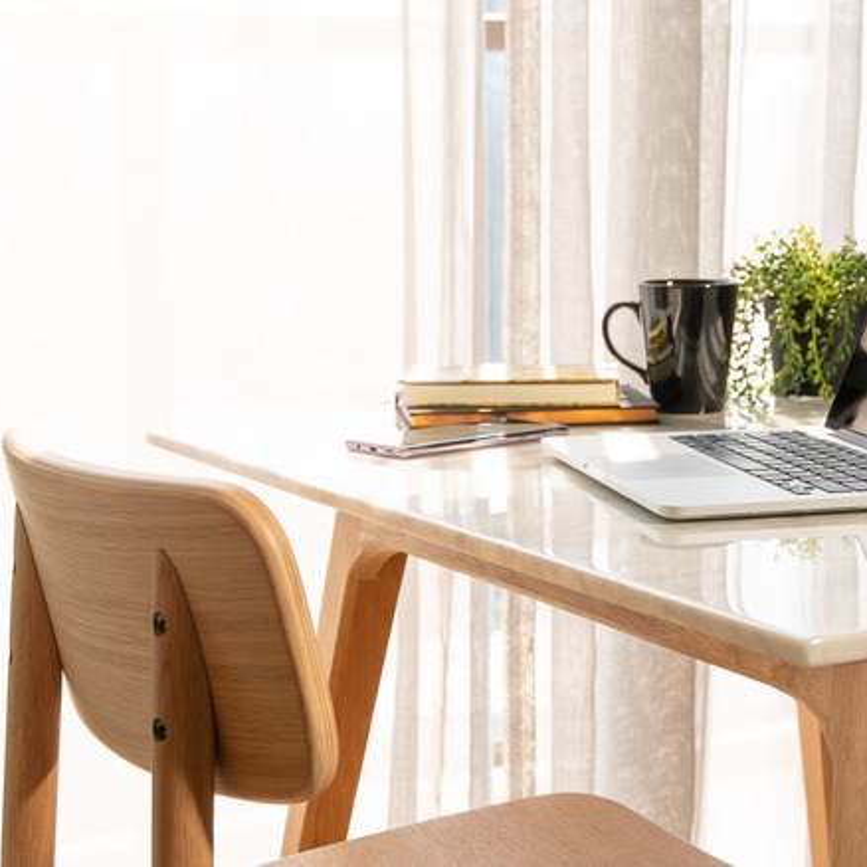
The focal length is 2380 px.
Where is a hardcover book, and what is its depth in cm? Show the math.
Location: (555, 414)
Opposite edges: (398, 416), (656, 408)
Apparent size = √((656 − 398)² + (416 − 408)²) = 258 px
Physical size ≈ 20.7 cm
Depth = focal length × physical size ÷ apparent size = 2380 × 20.7 ÷ 258 = 191.0 cm
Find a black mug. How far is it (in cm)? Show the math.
Location: (683, 341)
Opposite edges: (677, 280), (689, 410)
Apparent size = √((689 − 677)² + (410 − 280)²) = 131 px
Physical size ≈ 10.7 cm
Depth = focal length × physical size ÷ apparent size = 2380 × 10.7 ÷ 131 = 194.4 cm
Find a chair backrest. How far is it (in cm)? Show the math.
Location: (222, 600)
Opposite edges: (4, 438), (329, 778)
Apparent size = √((329 − 4)² + (778 − 438)²) = 470 px
Physical size ≈ 28.4 cm
Depth = focal length × physical size ÷ apparent size = 2380 × 28.4 ÷ 470 = 143.8 cm
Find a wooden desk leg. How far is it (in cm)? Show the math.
Location: (347, 672)
Opposite edges: (323, 842), (367, 529)
Apparent size = √((367 − 323)² + (842 − 529)²) = 316 px
Physical size ≈ 26.1 cm
Depth = focal length × physical size ÷ apparent size = 2380 × 26.1 ÷ 316 = 196.6 cm
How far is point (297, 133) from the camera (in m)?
2.329
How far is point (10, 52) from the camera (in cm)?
219.6
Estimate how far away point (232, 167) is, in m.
2.308
